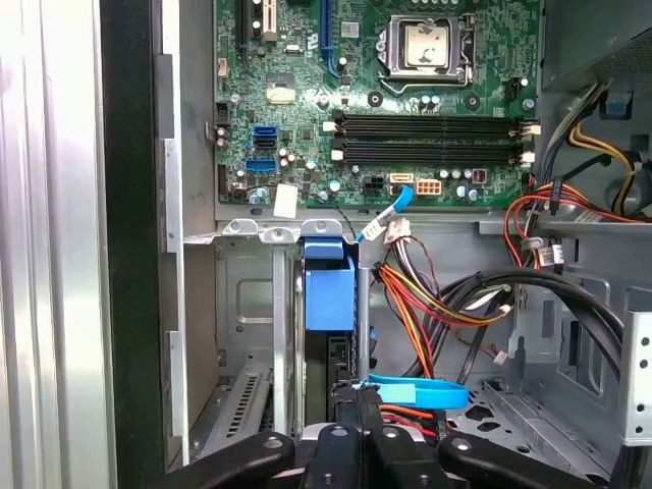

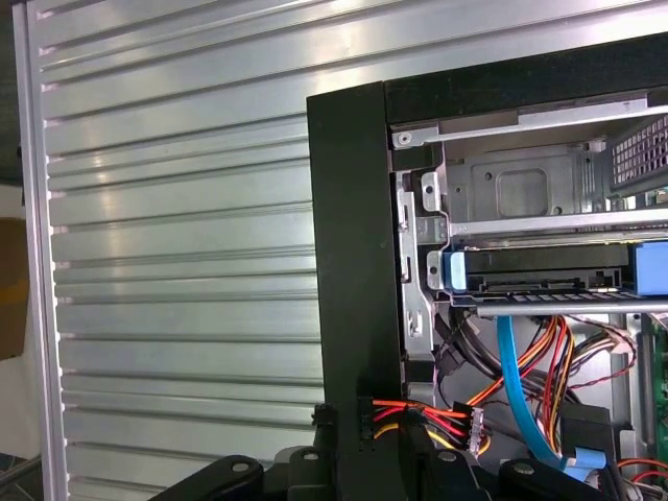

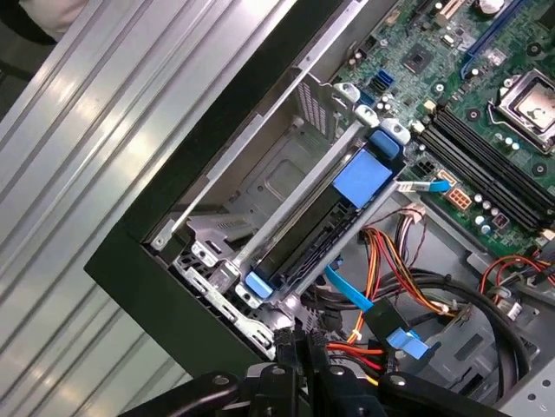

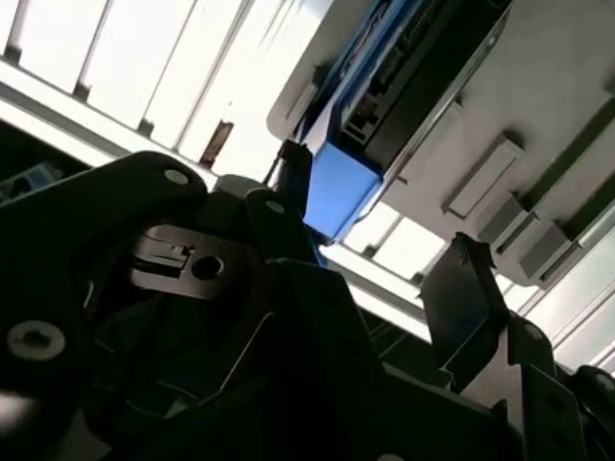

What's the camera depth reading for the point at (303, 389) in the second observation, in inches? 14.8 inches.
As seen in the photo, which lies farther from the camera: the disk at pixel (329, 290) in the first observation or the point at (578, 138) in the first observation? The point at (578, 138) in the first observation.
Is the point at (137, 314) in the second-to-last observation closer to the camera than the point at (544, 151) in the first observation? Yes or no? Yes.
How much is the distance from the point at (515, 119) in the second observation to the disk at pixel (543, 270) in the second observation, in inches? 2.6 inches.
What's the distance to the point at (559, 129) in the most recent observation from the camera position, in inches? 11.7 inches.
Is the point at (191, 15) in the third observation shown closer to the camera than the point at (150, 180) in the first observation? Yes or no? No.
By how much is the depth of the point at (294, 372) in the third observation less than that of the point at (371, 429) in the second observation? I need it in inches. 2.2 inches.
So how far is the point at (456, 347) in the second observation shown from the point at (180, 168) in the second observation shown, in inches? 12.0 inches.
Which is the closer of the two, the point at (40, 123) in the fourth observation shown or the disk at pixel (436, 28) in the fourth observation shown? The disk at pixel (436, 28) in the fourth observation shown.
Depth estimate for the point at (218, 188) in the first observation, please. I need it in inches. 12.0 inches.
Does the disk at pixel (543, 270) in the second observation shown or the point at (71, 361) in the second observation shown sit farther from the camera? The point at (71, 361) in the second observation shown.
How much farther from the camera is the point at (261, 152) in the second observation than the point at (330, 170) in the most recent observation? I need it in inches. 8.7 inches.
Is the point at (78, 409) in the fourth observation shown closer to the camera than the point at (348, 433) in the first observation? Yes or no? Yes.
